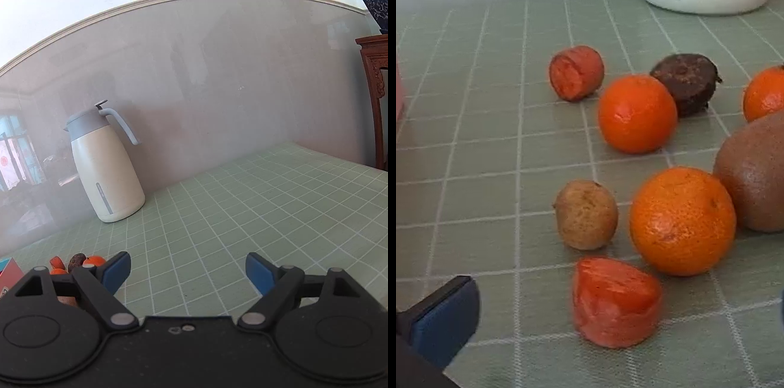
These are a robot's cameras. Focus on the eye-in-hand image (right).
the red stub near <576, 72> width estimate = 3.3 centimeters
larger camera distance the red stub near <576, 72> or the small tan fruit near <586, 215> = the red stub
